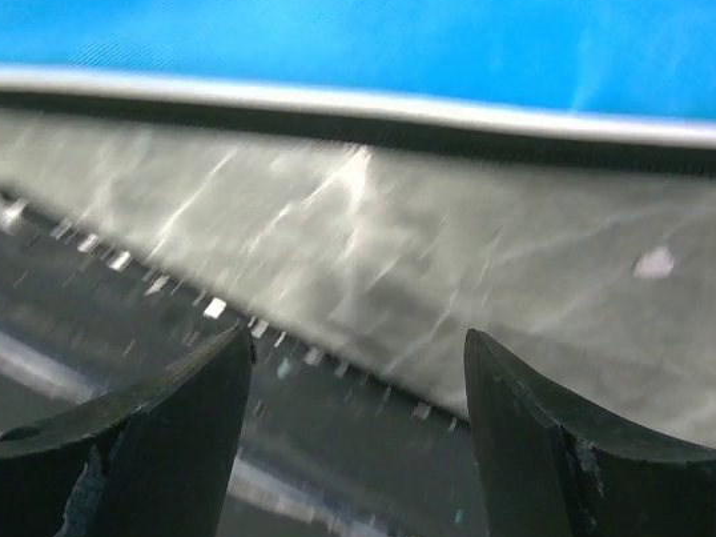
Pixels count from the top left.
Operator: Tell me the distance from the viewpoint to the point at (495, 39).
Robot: 13.0 cm
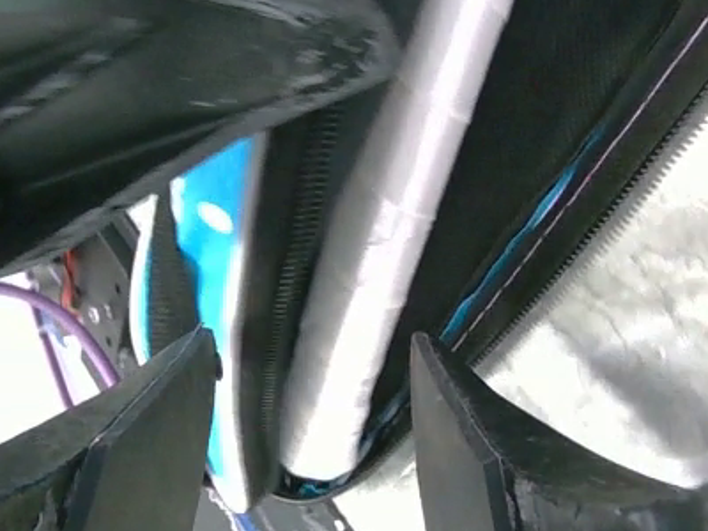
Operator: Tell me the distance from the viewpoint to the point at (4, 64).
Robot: 9.7 cm
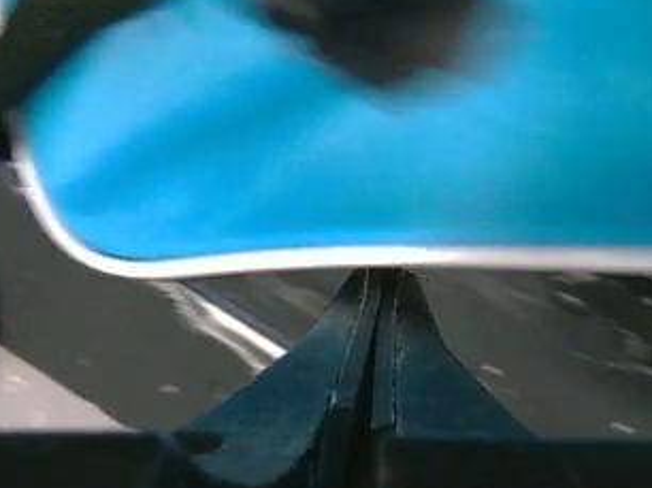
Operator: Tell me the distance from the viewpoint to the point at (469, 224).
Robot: 15.5 cm
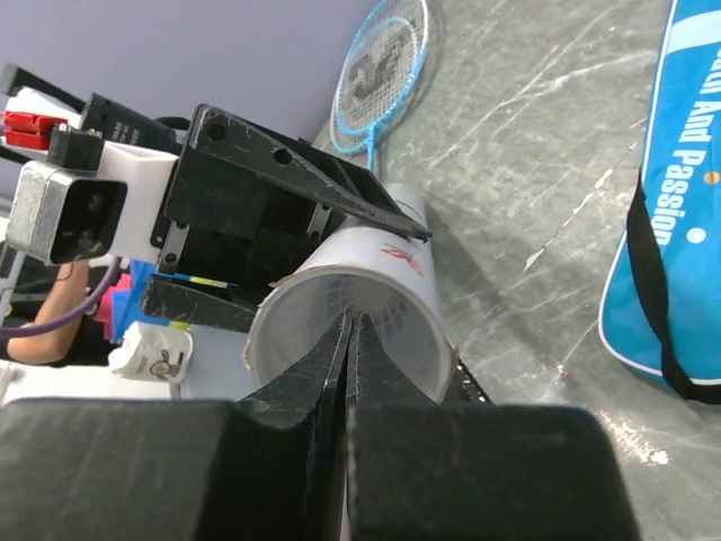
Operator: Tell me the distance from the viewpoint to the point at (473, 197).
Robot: 47.3 cm
